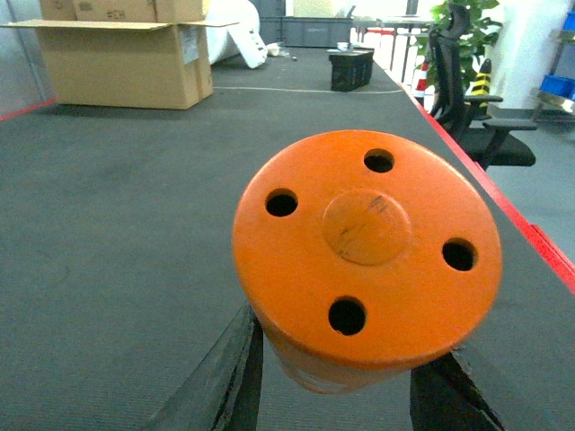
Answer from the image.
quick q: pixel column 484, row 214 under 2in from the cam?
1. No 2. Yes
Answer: 1
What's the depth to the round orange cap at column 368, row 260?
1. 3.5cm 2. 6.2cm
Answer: 2
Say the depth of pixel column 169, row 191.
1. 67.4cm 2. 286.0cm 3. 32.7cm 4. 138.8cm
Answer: 1
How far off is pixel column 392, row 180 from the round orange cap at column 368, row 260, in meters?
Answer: 0.016m
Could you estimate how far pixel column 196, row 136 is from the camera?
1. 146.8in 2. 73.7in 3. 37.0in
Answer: 3
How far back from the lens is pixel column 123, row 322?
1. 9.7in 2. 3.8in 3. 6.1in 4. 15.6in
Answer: 4
